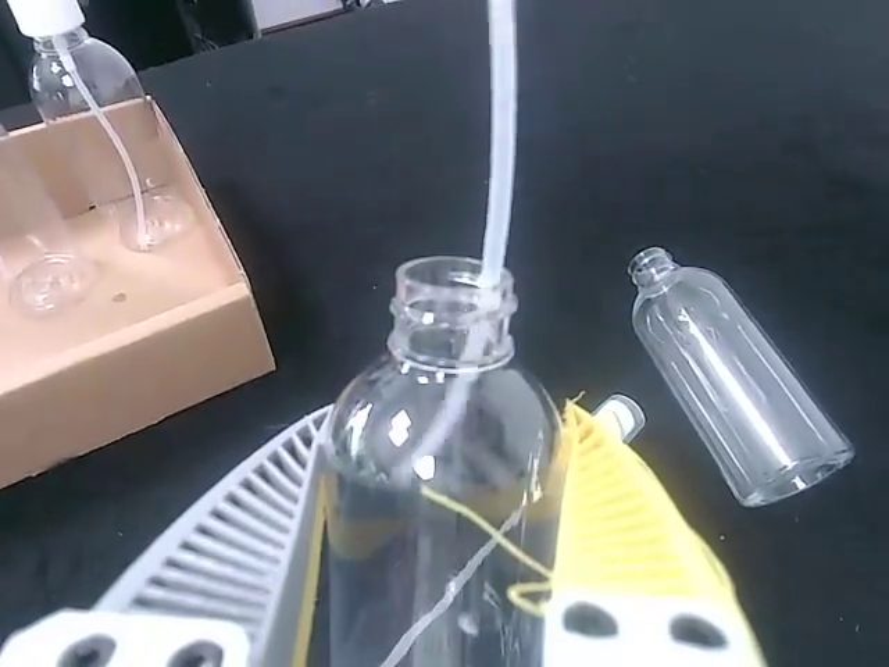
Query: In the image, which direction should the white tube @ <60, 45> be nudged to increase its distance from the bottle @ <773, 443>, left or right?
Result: left
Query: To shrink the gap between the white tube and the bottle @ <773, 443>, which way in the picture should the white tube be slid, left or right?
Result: right
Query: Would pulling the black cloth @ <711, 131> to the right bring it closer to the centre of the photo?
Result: no
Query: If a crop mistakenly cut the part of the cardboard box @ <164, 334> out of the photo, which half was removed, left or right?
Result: left
